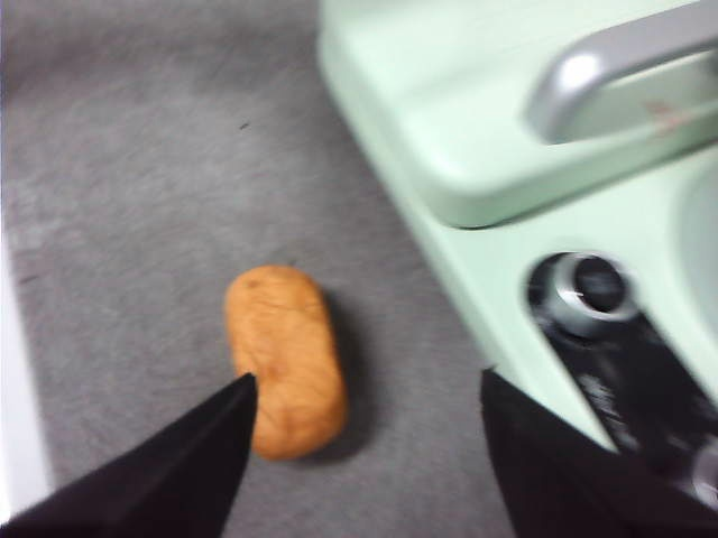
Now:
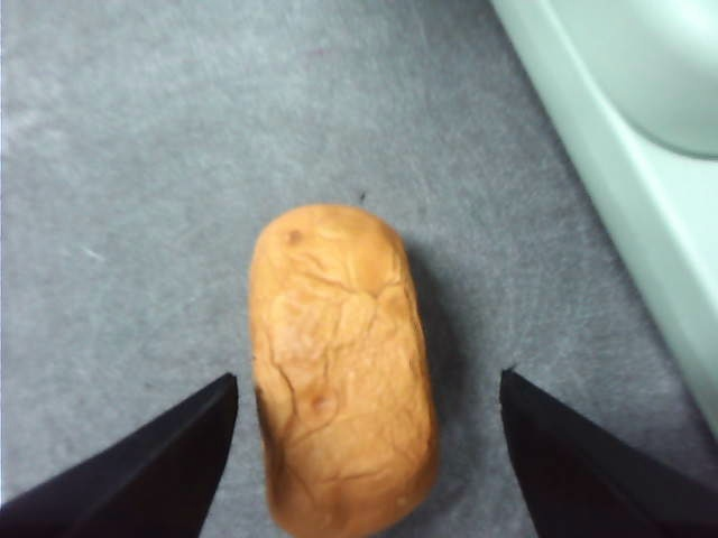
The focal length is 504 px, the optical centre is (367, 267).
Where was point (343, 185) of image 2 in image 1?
[280, 256]
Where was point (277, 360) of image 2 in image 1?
[248, 349]
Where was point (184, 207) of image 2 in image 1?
[172, 277]
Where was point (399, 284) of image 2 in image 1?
[317, 304]
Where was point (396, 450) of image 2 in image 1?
[319, 393]
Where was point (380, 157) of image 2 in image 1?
[302, 238]
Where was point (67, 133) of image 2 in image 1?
[84, 233]
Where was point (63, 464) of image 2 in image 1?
[96, 451]
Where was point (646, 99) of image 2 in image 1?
[434, 202]
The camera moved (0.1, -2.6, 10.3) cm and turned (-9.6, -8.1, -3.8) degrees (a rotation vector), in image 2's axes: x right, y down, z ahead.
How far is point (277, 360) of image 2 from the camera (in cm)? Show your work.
Match in image 1: (248, 349)
Lens distortion: small
Without the rotation = (248, 349) rotated by (9.6, 8.1, 3.8) degrees = (320, 257)
Shift in y = 257 − 360 = -103 px
Pixels from centre = 257 − 267 = -10 px
Depth = (focal length × move down − pixels from centre × move ahead) / shift = (504 × (-2.6) − (-10) × 10.3) / (-103) = (-1310.4 − (-103)) / (-103) = -1207.4 / (-103) = 11.7 cm
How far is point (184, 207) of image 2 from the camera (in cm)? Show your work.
Match in image 1: (172, 277)
Lens distortion: small
Without the rotation = (172, 277) rotated by (9.6, 8.1, 3.8) degrees = (251, 183)
Shift in x = 251 − 184 = 67 px
Pixels from centre = 251 − 367 = -116 px
Depth = (focal length × move right − pixels from centre × move ahead) / shift = (504 × 0.1 − (-116) × 10.3) / 67 = (50.4 − (-1194.8)) / 67 = 1245.2 / 67 = 18.6 cm
